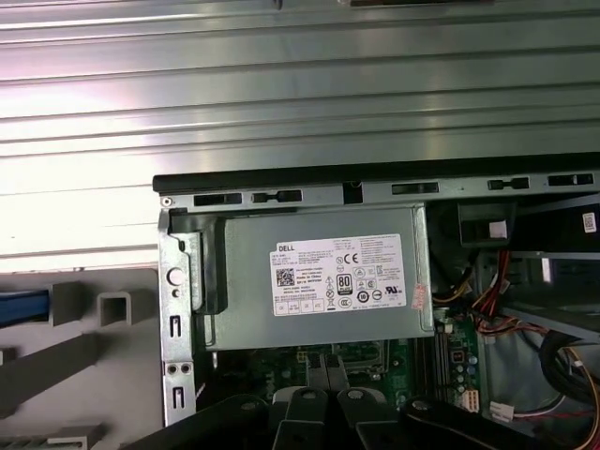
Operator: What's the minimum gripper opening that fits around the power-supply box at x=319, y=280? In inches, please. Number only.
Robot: 3
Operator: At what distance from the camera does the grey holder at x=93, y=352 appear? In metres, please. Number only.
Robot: 0.36
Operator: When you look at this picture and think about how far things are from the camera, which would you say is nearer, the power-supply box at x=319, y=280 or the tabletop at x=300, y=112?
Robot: power-supply box
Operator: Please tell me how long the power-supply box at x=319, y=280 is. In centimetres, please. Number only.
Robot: 11
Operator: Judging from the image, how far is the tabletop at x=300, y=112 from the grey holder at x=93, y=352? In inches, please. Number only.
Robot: 12
